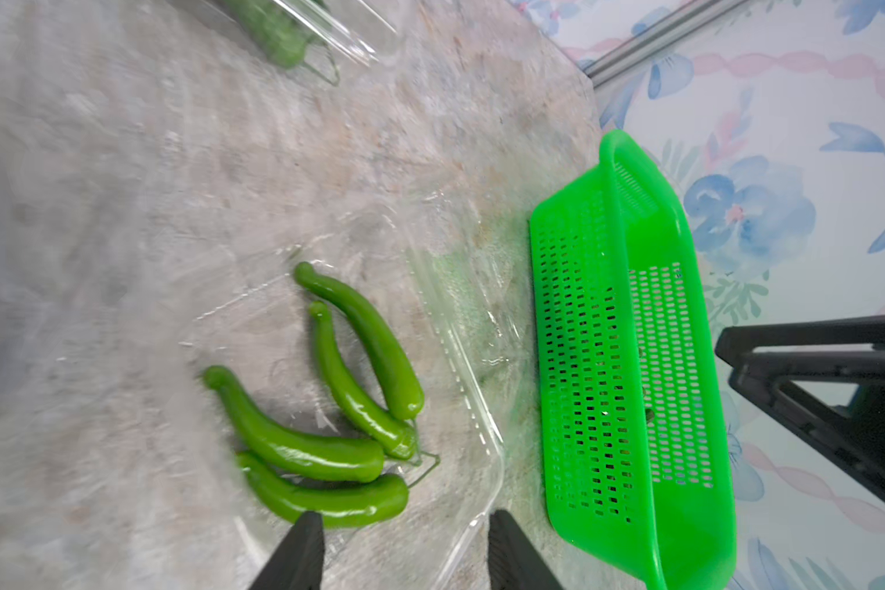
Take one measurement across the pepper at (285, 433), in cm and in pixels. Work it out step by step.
True span ≈ 8.4 cm
Edge pixels: (223, 403), (376, 478)
Span in the image = √((376 − 223)² + (478 − 403)²) = 170 px
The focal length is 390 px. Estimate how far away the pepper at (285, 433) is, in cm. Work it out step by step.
Depth = focal length × true span / span in the image = 390 × 8.4 / 170 = 19.3 cm
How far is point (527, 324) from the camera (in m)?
0.381
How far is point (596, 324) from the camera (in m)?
0.319
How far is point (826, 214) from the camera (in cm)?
48.8
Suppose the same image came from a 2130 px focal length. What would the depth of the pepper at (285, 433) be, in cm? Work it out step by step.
Depth = focal length × true span / span in the image = 2130 × 8.4 / 170 = 105.2 cm
